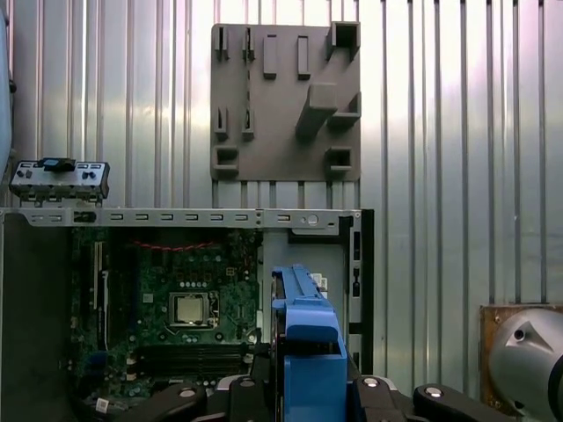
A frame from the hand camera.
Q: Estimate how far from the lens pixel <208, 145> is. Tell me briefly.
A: The distance from the camera to pixel <208, 145> is 18.9 in.
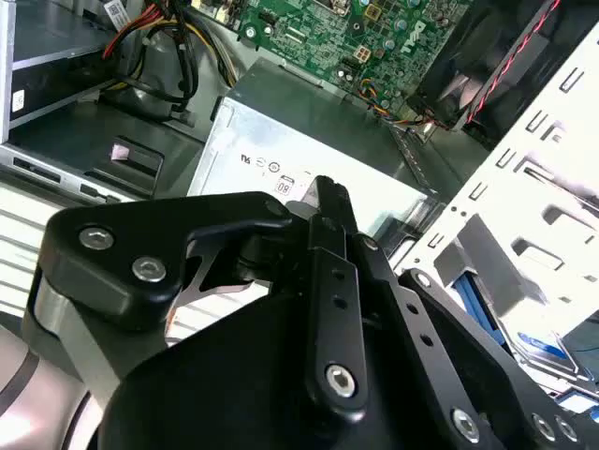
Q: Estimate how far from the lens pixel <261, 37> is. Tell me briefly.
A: The distance from the camera to pixel <261, 37> is 12.1 in.
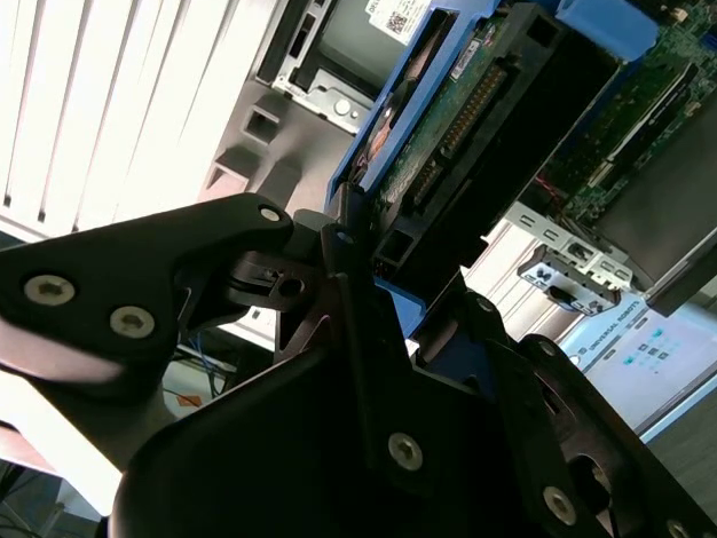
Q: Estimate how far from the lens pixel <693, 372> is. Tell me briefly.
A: The distance from the camera to pixel <693, 372> is 22.8 in.
